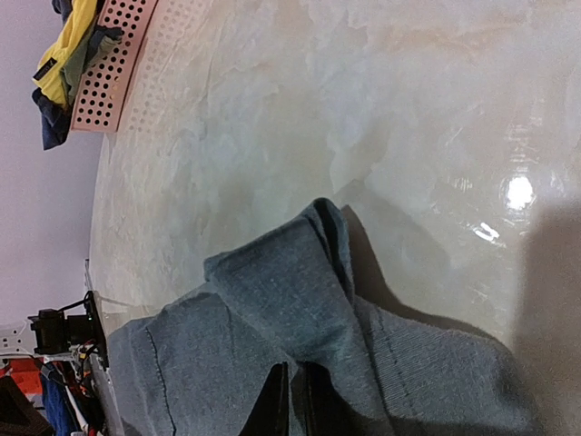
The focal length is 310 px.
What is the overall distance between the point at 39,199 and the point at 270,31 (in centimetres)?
68.6

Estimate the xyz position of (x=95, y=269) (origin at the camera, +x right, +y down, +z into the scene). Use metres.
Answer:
(-0.406, 0.108, 0.548)

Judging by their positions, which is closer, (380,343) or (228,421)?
(380,343)

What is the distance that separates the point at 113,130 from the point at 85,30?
175 mm

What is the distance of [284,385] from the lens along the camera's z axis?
7.8 centimetres

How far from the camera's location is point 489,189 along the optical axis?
79mm

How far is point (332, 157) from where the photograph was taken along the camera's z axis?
4.85 inches

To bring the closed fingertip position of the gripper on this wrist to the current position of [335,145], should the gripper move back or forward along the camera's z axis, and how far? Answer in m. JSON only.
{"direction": "forward", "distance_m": 0.029}

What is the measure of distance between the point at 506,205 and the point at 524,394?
0.06 m

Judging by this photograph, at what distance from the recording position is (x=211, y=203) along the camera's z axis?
0.626 feet

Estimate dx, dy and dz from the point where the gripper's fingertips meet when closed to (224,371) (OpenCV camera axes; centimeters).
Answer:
(-3.1, 1.5, 2.8)

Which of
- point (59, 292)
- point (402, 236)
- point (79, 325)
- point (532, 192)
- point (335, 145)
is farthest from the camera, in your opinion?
point (59, 292)

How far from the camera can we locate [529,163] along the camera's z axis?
7.0 cm

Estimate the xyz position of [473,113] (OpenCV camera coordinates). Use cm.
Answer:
(5.7, -3.2, 8.2)

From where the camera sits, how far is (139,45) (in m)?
0.41

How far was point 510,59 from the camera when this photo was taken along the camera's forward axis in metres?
0.07

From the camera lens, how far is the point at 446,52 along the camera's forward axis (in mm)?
88

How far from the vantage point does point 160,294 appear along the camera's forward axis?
0.827ft

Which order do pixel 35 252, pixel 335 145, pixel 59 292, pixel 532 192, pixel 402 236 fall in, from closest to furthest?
pixel 532 192 < pixel 402 236 < pixel 335 145 < pixel 35 252 < pixel 59 292

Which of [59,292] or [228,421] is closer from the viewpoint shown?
[228,421]

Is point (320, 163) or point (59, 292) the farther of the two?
point (59, 292)

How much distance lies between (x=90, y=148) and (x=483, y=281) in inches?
29.06

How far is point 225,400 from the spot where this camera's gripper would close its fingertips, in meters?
0.05

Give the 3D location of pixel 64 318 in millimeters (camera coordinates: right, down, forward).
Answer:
(-455, 202, 480)

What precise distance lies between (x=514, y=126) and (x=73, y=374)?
107.2cm

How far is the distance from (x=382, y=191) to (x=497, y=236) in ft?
0.14

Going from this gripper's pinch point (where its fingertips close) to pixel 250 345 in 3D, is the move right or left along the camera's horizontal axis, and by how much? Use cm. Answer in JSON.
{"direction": "left", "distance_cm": 1.8}
